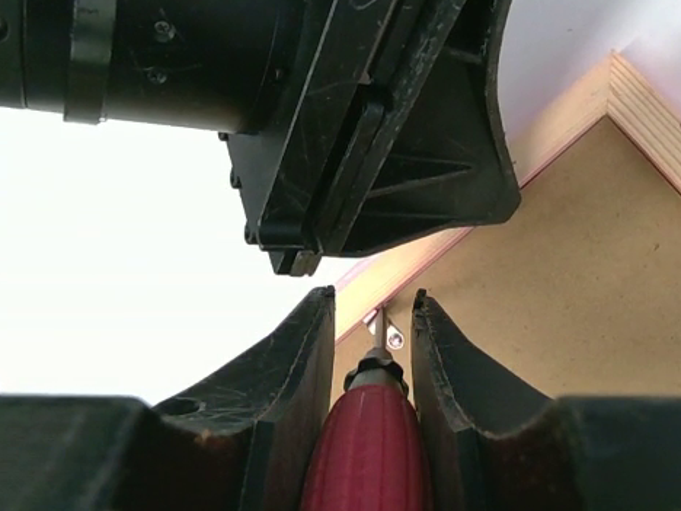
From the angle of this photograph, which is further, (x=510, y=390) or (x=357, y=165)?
(x=357, y=165)

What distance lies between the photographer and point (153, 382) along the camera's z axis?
306 mm

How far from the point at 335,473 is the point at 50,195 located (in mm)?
301

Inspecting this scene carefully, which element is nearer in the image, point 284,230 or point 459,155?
point 284,230

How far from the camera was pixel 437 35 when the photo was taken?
109 mm

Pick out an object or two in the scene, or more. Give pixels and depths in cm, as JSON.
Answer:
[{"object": "probable screwdriver", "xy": [358, 485], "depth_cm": 8.5}]

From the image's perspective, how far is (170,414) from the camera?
0.073 meters

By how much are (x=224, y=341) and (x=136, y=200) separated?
8.8 centimetres

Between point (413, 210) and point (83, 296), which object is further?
point (83, 296)

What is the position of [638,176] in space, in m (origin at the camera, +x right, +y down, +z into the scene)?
(0.101, -0.027, 0.184)

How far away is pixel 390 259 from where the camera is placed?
0.735ft

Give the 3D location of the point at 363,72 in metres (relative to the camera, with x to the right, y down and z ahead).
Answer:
(0.004, -0.035, 0.107)

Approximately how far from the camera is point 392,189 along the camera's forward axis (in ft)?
0.487

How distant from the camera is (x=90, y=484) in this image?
35 millimetres

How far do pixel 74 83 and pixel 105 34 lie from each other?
0.45 inches

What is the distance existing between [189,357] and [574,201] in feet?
0.649

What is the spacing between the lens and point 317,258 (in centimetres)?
13.9

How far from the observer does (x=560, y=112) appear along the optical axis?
18.9 cm
